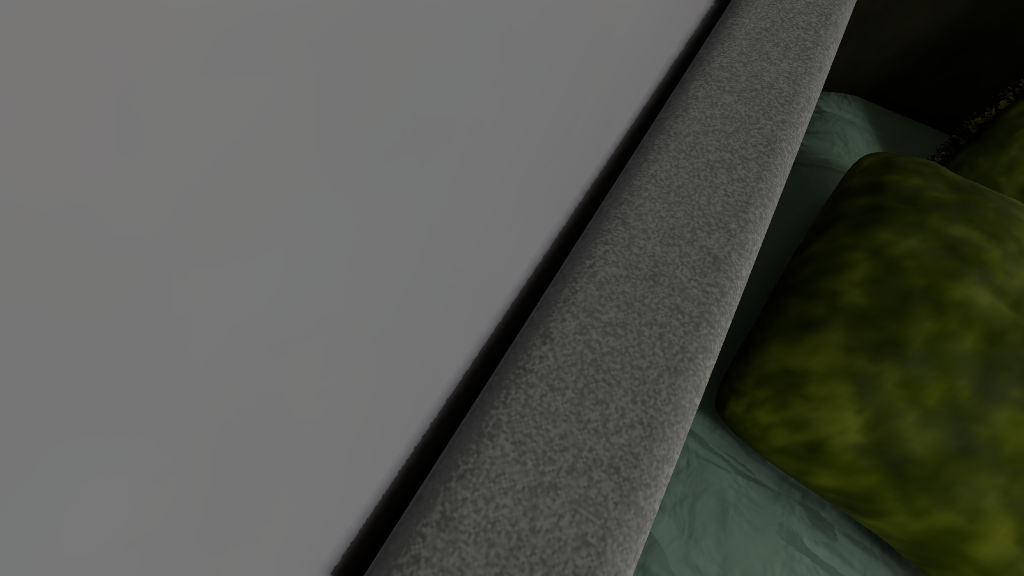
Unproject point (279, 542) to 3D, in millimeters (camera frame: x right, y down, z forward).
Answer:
(-110, 120, 199)

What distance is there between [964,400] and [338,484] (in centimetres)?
59.7

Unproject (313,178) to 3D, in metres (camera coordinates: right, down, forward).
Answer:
(-0.047, -0.026, 0.099)

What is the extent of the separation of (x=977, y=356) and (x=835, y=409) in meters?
0.16

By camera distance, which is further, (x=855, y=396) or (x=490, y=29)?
(x=855, y=396)

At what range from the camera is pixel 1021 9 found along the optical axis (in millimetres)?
696

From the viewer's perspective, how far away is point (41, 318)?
6.4 centimetres

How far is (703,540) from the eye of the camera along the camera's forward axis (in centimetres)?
51.5

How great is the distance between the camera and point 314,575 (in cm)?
28.9

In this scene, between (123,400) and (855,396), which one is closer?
(123,400)

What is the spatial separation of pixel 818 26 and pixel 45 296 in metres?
0.84

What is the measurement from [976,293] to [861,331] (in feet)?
0.45

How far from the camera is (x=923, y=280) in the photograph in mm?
485

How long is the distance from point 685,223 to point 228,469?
43.0 centimetres

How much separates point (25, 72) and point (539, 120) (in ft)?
0.64

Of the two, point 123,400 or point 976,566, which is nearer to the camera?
point 123,400

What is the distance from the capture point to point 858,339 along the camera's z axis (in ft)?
1.54

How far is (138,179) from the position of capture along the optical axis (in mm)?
66

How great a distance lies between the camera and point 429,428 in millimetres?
388

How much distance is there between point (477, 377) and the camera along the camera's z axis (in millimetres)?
492

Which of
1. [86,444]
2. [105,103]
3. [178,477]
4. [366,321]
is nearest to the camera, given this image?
[105,103]

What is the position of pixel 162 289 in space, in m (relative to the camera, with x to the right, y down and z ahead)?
(-0.066, 0.000, 0.079)

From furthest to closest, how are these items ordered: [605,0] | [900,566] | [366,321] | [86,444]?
[900,566] → [605,0] → [366,321] → [86,444]
